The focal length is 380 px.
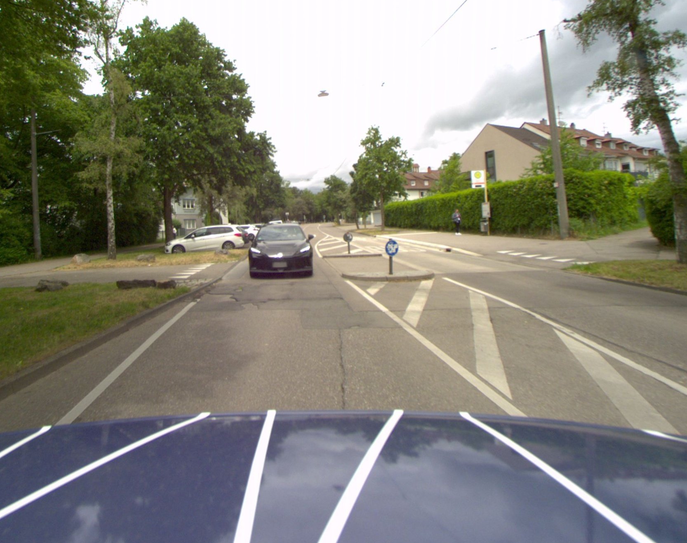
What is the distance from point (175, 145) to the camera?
17413 mm

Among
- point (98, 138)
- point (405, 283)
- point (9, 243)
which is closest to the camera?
point (405, 283)

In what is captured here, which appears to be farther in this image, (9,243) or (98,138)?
(9,243)

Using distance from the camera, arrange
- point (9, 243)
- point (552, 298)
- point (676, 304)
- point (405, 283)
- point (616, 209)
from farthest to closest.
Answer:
1. point (616, 209)
2. point (9, 243)
3. point (405, 283)
4. point (552, 298)
5. point (676, 304)

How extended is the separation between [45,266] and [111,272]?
6103mm

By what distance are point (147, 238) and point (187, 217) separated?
2792 centimetres

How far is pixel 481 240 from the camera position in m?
25.9

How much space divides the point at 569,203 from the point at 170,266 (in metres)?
17.6

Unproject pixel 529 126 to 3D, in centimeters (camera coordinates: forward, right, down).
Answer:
(5231, 2346, -1909)

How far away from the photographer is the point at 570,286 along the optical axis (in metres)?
10.9

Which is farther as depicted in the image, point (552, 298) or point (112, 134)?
point (112, 134)

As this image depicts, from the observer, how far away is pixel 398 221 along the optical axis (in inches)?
1758

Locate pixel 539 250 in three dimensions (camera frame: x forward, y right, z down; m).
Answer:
(17.82, 7.97, -1.01)

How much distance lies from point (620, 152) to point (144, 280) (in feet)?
206

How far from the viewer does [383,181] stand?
34799 mm

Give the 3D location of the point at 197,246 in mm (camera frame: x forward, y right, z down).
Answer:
(19817, -8253, -1333)

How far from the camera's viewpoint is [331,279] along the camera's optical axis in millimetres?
12516

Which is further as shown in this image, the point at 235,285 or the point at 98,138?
the point at 98,138

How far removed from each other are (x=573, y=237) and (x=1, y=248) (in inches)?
1018

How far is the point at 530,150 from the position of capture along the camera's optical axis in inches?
1778

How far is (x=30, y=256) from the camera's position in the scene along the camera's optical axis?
1704cm

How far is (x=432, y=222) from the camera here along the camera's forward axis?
1342 inches

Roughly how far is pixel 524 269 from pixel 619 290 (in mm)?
4250
